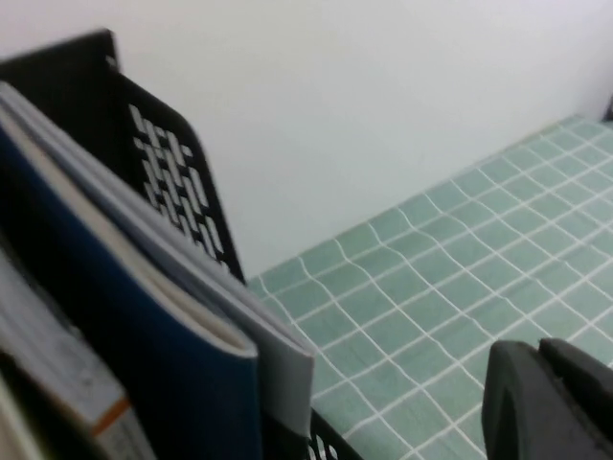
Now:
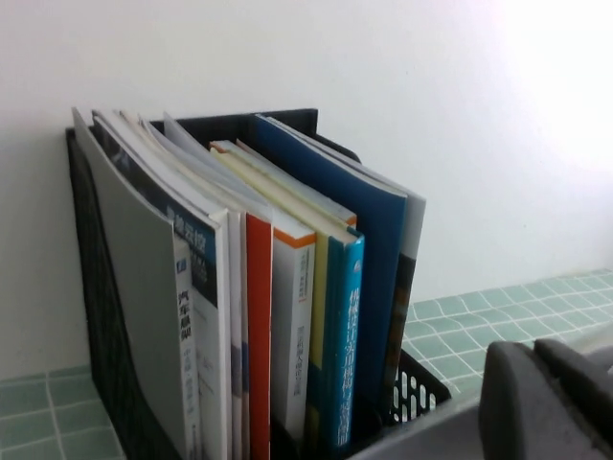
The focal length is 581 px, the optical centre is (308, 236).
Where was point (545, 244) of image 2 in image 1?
[506, 113]
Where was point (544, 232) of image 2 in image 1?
[505, 99]
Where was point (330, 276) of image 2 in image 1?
out of view
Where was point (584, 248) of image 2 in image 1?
[553, 102]
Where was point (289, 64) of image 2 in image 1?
out of view
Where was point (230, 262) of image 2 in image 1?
out of view
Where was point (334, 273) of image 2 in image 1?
out of view
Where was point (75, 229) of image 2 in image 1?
out of view
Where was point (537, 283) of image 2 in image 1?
[497, 157]
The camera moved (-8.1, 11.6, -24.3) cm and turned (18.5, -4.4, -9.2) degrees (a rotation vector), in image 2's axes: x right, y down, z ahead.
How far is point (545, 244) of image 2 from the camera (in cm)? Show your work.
In image 1: (506, 113)
Lens distortion: small
Without the rotation = (506, 113) rotated by (-18.5, 4.4, 9.2) degrees = (558, 339)
Parallax in y = 339 - 244 = 95 px
Pixels from centre = 339 - 236 = 103 px
Depth = (focal length * move down - pixels from centre * move ahead) / parallax = (581 * 11.6 - 103 * (-24.3)) / 95 = (6739.6 - (-2502.9)) / 95 = 9242.5 / 95 = 97.3 cm
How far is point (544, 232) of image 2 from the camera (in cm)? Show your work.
In image 1: (505, 99)
Lens distortion: small
Without the rotation = (505, 99) rotated by (-18.5, 4.4, 9.2) degrees = (558, 325)
Parallax in y = 325 - 232 = 93 px
Pixels from centre = 325 - 236 = 89 px
Depth = (focal length * move down - pixels from centre * move ahead) / parallax = (581 * 11.6 - 89 * (-24.3)) / 93 = (6739.6 - (-2162.7)) / 93 = 8902.3 / 93 = 95.7 cm
